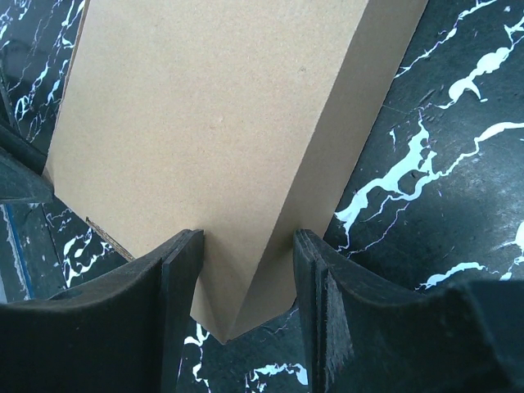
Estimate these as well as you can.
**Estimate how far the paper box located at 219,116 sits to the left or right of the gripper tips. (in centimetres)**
left: 1.1 centimetres

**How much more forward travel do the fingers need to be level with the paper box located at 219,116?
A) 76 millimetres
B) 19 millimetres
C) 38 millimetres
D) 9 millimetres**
C

